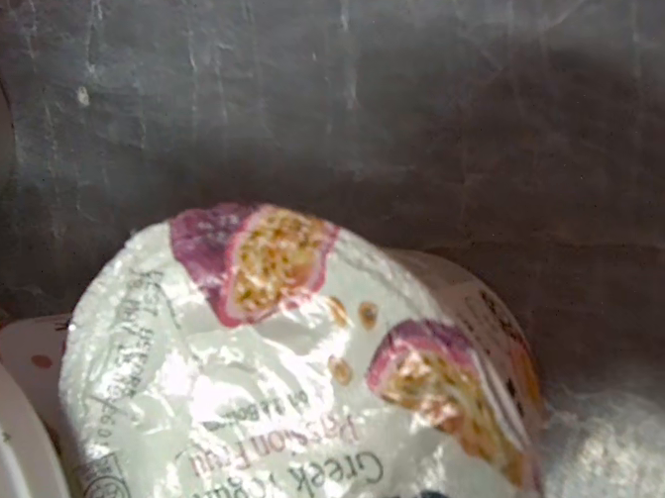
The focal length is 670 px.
Ranking the surface at column 353, row 71 and the surface at column 105, row 25 by depth, the farther comes out as the surface at column 105, row 25.
From the look of it, the surface at column 475, row 260 is 14.8 cm from the camera.
As for the surface at column 401, row 495 and the surface at column 116, row 145, the farther away is the surface at column 116, row 145.
The camera is separated from the surface at column 142, row 437 by 12.8 cm.
